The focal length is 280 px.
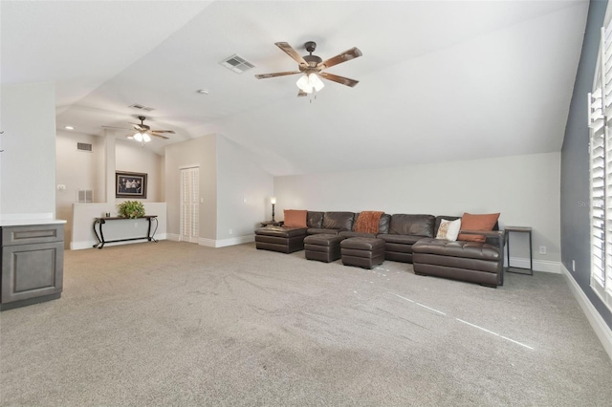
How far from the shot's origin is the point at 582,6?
2.65 metres

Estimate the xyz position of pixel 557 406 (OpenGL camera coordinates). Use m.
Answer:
(1.42, -1.15, -1.56)

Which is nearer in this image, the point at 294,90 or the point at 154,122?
the point at 294,90

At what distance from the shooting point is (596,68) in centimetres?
241

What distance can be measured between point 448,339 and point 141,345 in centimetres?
251

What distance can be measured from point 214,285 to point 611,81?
435 centimetres

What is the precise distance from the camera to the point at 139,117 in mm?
5930

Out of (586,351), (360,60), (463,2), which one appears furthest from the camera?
(360,60)

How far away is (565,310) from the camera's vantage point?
9.53 feet

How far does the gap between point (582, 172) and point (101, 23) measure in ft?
16.5

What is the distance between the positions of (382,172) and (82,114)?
6668 millimetres

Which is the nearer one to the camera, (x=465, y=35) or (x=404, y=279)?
(x=465, y=35)

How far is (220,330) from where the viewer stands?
2.47 meters

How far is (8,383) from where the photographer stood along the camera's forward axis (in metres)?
1.75

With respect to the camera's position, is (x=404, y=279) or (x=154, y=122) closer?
(x=404, y=279)

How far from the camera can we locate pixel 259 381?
176 cm

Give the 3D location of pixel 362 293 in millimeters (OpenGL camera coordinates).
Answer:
(713, -1133, -3463)

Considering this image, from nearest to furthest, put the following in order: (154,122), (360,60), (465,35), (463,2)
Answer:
(463,2), (465,35), (360,60), (154,122)

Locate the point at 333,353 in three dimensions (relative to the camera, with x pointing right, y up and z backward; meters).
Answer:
(0.21, -1.14, -2.11)

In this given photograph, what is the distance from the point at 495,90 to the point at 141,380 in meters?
4.93

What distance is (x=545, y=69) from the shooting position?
3330 millimetres

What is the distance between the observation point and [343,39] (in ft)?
10.3

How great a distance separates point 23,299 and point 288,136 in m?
4.87
